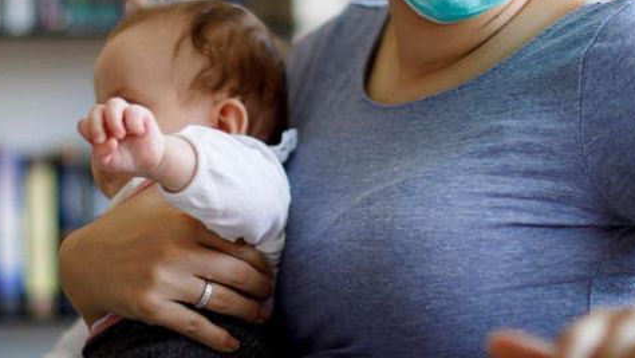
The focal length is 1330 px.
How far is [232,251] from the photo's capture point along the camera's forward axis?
1.31 meters

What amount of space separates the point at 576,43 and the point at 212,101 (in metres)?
0.47

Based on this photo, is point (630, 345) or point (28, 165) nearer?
point (630, 345)

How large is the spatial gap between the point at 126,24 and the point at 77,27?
4.06 feet

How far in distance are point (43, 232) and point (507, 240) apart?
69.5 inches

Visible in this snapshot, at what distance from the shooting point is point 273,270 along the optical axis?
1.35m

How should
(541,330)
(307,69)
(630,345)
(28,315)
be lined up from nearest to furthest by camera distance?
(630,345) → (541,330) → (307,69) → (28,315)

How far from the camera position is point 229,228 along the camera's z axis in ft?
4.13

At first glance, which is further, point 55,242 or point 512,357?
point 55,242

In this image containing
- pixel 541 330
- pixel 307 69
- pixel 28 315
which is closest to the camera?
pixel 541 330

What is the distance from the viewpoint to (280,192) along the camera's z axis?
4.32ft

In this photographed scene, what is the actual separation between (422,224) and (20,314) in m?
1.75

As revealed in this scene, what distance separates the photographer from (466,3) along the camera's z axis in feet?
4.23

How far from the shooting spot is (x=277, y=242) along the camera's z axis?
4.37ft

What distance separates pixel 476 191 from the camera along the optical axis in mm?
1152

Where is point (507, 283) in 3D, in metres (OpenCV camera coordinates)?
(0.16, 0.09, 1.13)

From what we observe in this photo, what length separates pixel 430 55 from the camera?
4.38ft

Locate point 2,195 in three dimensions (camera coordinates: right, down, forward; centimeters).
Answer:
(-65, 3, 274)

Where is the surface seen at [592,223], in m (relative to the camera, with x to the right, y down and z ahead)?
(0.24, 0.04, 1.15)

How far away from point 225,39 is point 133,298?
363mm

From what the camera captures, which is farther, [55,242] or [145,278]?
[55,242]

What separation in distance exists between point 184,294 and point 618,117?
45 centimetres

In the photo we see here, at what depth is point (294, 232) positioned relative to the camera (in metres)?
1.31
